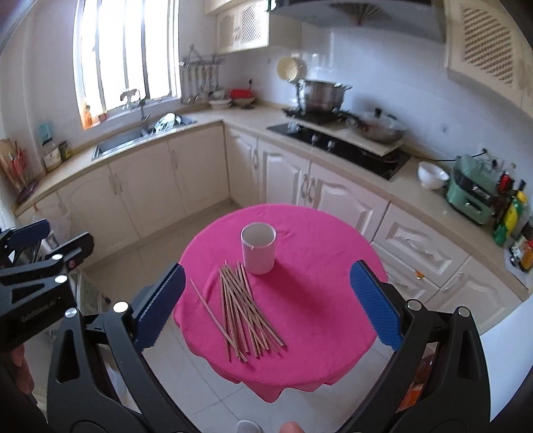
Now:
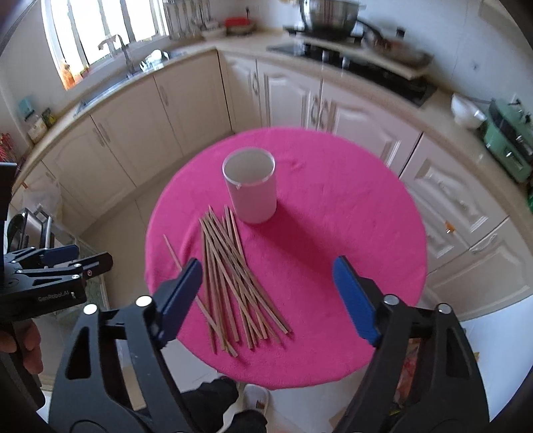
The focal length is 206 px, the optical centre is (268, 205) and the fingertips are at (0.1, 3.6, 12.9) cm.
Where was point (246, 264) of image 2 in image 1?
[254, 300]
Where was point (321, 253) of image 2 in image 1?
[306, 294]
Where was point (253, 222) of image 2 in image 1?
[258, 273]
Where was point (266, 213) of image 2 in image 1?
[267, 267]
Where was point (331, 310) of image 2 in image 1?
[315, 331]
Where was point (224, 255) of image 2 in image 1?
[237, 294]
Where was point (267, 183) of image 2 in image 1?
[270, 246]
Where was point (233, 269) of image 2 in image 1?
[244, 303]
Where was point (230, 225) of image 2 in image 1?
[241, 274]
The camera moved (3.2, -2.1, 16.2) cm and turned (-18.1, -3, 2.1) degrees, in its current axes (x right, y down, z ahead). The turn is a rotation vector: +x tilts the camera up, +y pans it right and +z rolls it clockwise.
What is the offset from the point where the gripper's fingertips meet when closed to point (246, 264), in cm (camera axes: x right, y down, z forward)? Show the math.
In image 1: (254, 300)
Lens distortion: too large to triangulate
Depth by eye ≈ 32.7 cm
Right of the camera ≈ -3.5 cm
Down from the camera ≈ 9.7 cm
From the fingertips = (right, down, depth) - fingertips = (-3.5, 9.7, 32.7) - (0.1, 3.6, 12.9) = (-3.6, 6.1, 19.8) cm
Between the fingers? no
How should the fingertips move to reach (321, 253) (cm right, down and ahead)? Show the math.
In image 1: (306, 294)
Lens distortion: too large to triangulate
Depth by eye ≈ 33.1 cm
Right of the camera ≈ 8.9 cm
Down from the camera ≈ 8.1 cm
From the fingertips = (right, down, depth) - fingertips = (8.9, 8.1, 33.1) - (0.1, 3.6, 12.9) = (8.8, 4.5, 20.2) cm
Between the fingers? no
